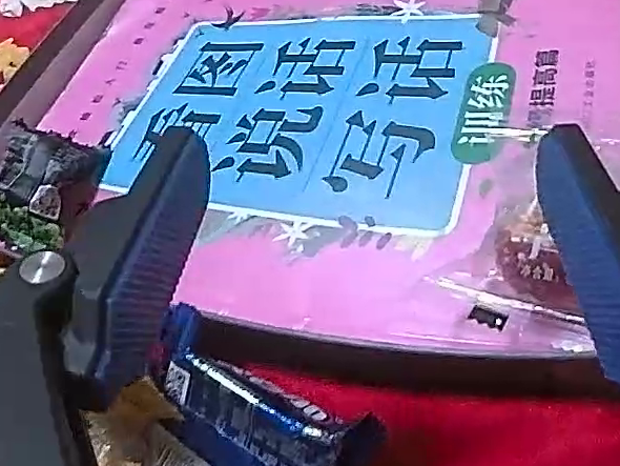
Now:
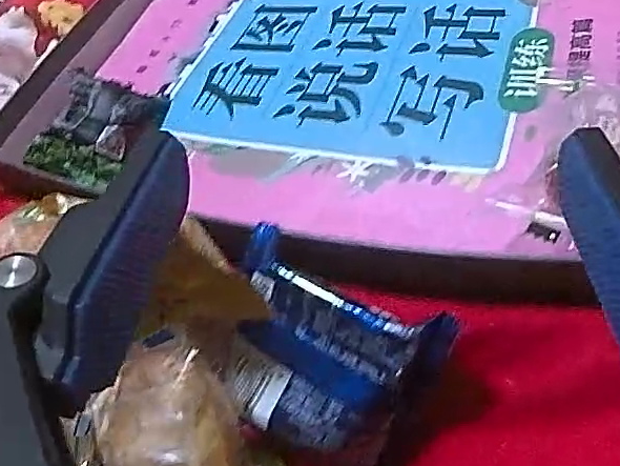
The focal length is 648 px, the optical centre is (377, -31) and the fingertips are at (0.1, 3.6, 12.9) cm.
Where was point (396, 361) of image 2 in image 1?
out of view
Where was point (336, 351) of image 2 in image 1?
[256, 452]
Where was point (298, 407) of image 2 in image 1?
out of view
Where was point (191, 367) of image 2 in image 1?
[107, 461]
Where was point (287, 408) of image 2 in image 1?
out of view
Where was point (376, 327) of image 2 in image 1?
[294, 431]
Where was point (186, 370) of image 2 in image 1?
[104, 462]
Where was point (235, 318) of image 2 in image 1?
[148, 415]
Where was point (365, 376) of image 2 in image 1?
out of view
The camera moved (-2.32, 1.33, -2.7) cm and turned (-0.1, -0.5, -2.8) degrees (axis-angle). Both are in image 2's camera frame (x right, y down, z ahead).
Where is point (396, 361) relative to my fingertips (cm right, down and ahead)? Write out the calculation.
Match in image 1: out of view, so can't triangulate
Depth by eye ≈ 14.3 cm
Right of the camera ≈ 0.5 cm
Down from the camera ≈ 10.0 cm
From the fingertips = (right, down, depth) - fingertips = (0.5, 10.0, 14.3) - (0.1, 3.6, 12.9) = (0.4, 6.4, 1.4) cm
Between the fingers? no
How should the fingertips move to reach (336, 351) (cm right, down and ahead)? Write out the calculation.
Match in image 1: (256, 452)
Lens distortion: too large to triangulate
Depth by eye ≈ 15.1 cm
Right of the camera ≈ -1.1 cm
Down from the camera ≈ 10.2 cm
From the fingertips = (right, down, depth) - fingertips = (-1.1, 10.2, 15.1) - (0.1, 3.6, 12.9) = (-1.2, 6.6, 2.2) cm
Between the fingers? no
